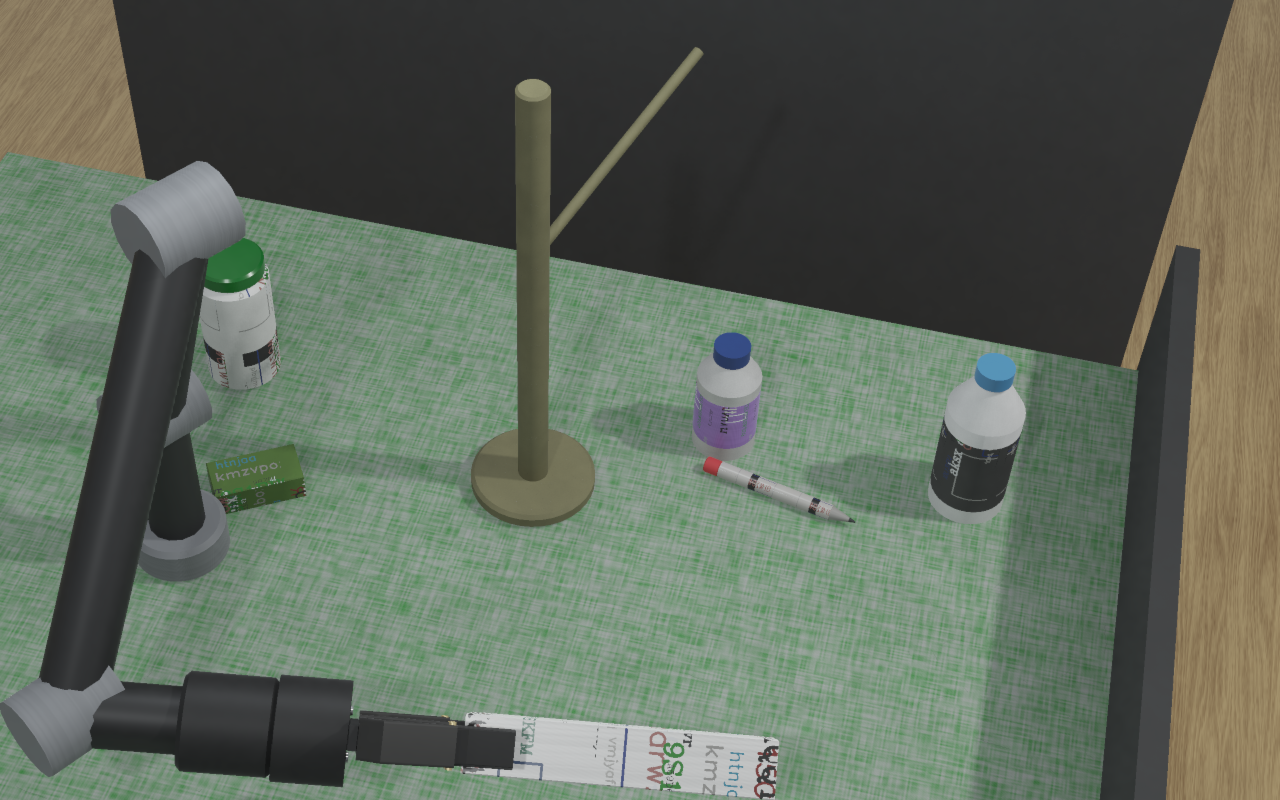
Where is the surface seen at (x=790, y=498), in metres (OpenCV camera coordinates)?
(0.122, 0.080, 1.591)

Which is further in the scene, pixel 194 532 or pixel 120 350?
pixel 194 532

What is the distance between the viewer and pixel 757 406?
1606mm

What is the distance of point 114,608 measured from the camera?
47.84 inches

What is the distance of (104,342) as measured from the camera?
1.698 metres

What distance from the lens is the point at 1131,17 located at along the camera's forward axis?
1780mm

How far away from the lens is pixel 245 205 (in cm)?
182.9

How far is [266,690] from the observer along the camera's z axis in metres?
1.228

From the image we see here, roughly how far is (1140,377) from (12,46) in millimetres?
2356

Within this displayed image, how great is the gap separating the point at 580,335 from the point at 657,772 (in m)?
0.564

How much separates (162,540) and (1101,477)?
766 mm

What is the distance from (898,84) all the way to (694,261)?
1.097 feet

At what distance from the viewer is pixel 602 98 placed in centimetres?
199.0

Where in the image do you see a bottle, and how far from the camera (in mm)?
[727, 399], 1578 mm

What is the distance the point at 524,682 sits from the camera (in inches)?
57.82

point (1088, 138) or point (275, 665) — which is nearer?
point (275, 665)

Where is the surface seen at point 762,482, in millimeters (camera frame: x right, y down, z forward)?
(100, 67, 1599)

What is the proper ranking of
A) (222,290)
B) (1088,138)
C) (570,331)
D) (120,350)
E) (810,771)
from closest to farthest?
(120,350) → (810,771) → (222,290) → (570,331) → (1088,138)
